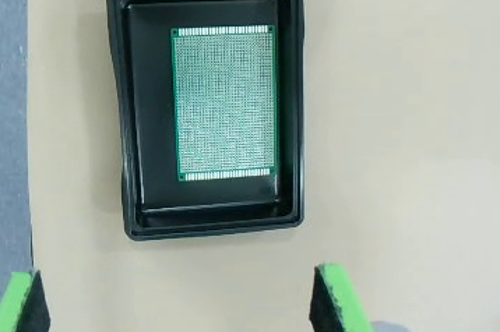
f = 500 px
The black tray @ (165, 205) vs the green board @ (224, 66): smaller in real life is the green board.
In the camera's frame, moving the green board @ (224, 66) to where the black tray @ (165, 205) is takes 4.5 cm left, 11.0 cm down and 1.9 cm forward.
